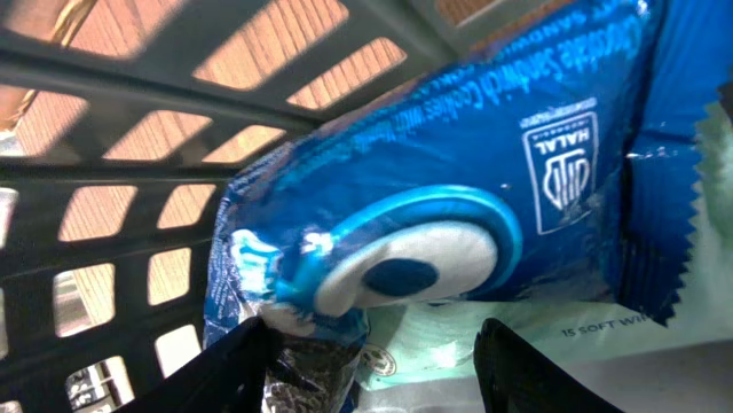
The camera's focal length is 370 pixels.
which direction should the robot hand go, and how much, to face the pale green soft packet near (418, 349) straight on
=> right by 0.015 m and down by 0.009 m
How far forward of the tool tip is the pale green soft packet near (418, 349), along the tool axis?
=> about 0.005 m
